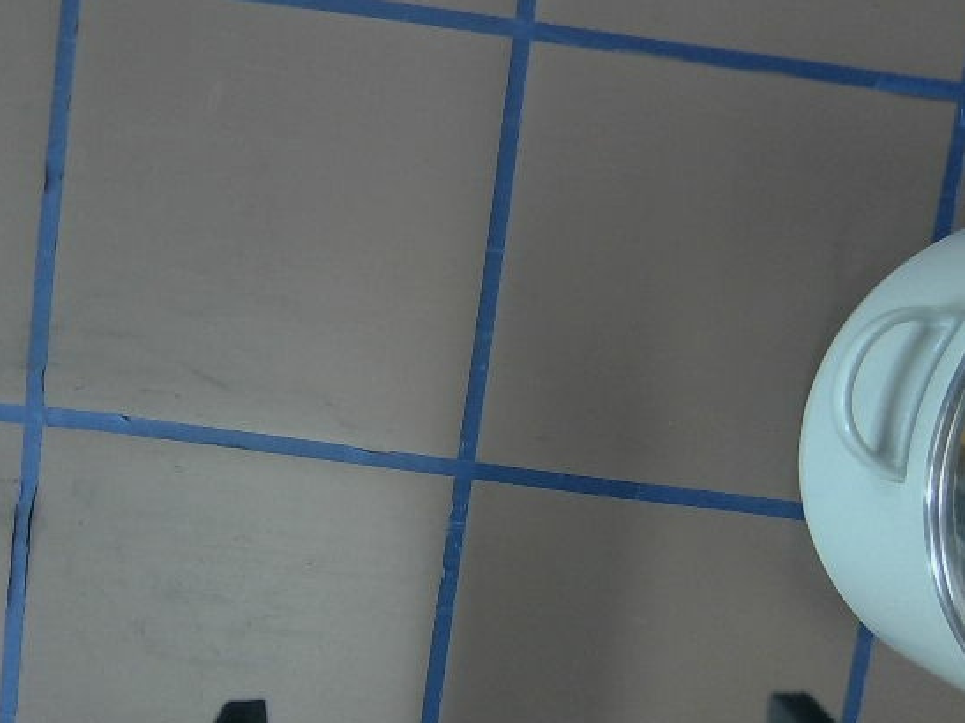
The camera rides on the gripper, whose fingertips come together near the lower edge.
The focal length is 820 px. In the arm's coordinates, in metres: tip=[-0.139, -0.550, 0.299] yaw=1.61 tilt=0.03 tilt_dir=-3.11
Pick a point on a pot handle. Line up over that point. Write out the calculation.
Pot handle: pixel (897, 394)
Spot straight below the gripper: (469, 483)
Error right in the picture ~ 0.182 m
Error up in the picture ~ 0.053 m
Picture right, in the arm's axes = (cos(yaw), sin(yaw)) = (cos(1.61), sin(1.61)) = (-0.039, 0.999)
Picture up, in the arm's axes = (-sin(yaw), cos(yaw)) = (-0.999, -0.039)
Move = error right * picture right + error up * picture up = 0.182 * (-0.039, 0.999) + 0.053 * (-0.999, -0.039) = (-0.060, 0.180) m
Goal = tip + move = (-0.139, -0.550) + (-0.060, 0.180) = (-0.199, -0.370) m
Distance to move = sqrt((-0.060)**2 + 0.180**2) = 0.190 m
Already lined up (within 0.02 m)? 0.190 >= 0.02, so no
